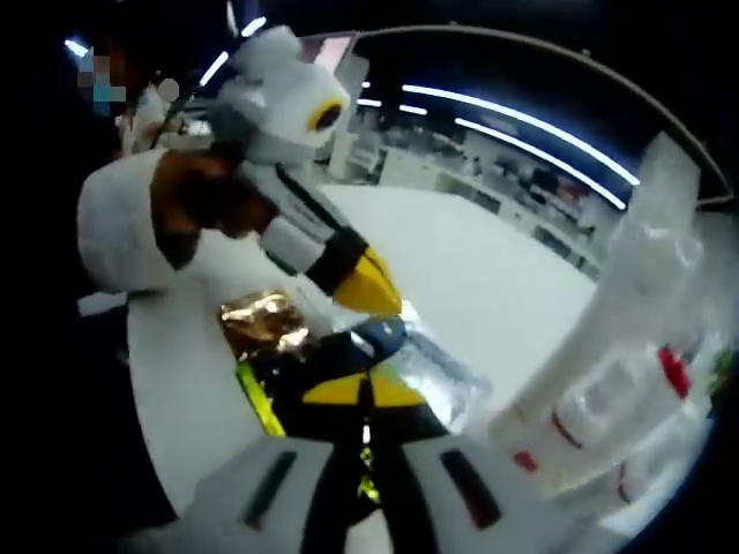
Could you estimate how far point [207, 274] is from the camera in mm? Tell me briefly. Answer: 200 mm, roughly.
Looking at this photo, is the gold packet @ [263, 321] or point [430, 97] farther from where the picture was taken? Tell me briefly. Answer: I'd go with point [430, 97].
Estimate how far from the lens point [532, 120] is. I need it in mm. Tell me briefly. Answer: The depth is 2922 mm.
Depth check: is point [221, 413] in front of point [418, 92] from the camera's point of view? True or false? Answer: true
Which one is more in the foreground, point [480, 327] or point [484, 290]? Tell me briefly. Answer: I'd say point [480, 327].
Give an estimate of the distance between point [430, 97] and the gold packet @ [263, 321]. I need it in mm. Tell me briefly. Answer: About 5182 mm.
